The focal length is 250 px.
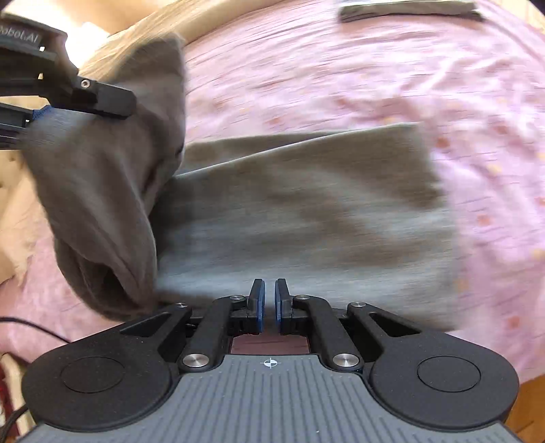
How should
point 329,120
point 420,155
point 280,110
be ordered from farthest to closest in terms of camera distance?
point 280,110 > point 329,120 > point 420,155

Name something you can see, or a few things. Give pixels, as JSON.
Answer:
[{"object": "pants", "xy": [102, 190]}]

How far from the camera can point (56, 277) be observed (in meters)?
0.383

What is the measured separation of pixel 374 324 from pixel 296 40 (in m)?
0.468

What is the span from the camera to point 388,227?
16.2 cm

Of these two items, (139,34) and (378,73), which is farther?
(139,34)

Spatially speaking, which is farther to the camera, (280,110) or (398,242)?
(280,110)

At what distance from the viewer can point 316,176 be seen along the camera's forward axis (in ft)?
0.631

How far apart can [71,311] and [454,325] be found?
0.512 metres

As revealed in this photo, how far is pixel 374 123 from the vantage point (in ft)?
0.753

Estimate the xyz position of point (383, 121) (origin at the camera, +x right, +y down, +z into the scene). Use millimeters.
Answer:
(117, -109, 226)

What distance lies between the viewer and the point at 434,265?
14.8cm

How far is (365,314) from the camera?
83 mm

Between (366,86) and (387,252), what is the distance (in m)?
0.210

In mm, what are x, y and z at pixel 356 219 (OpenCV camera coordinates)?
(57, -5, 159)

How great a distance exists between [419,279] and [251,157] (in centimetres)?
16.7

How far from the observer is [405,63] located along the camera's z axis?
24.7cm

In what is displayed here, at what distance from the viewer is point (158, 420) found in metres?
0.036
